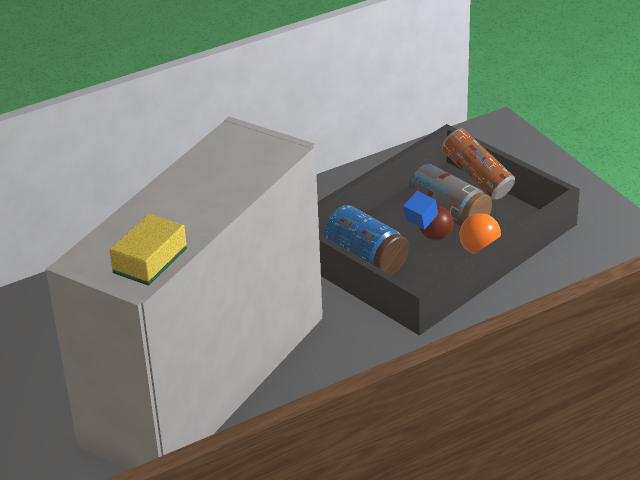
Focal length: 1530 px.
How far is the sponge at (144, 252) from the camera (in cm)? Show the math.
Physical size ≈ 10.1 cm
Opposite edges: (122, 275), (175, 222)
Size in pixels = √((175 − 122)² + (275 − 222)²) = 75 px
Distance = focal length × physical size / size in pixels = 1530 × 10.1 / 75 = 206.0 cm
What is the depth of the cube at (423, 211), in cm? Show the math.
Physical size ≈ 5.2 cm
Opposite edges: (406, 203), (434, 217)
Size in pixels = √((434 − 406)² + (217 − 203)²) = 31 px
Distance = focal length × physical size / size in pixels = 1530 × 5.2 / 31 = 256.6 cm
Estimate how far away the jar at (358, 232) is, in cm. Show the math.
Physical size ≈ 14.3 cm
Opposite edges: (330, 216), (405, 259)
Size in pixels = √((405 − 330)² + (259 − 216)²) = 86 px
Distance = focal length × physical size / size in pixels = 1530 × 14.3 / 86 = 254.4 cm
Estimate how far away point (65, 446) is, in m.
2.245
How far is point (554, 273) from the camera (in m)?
2.529
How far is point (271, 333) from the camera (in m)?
2.319
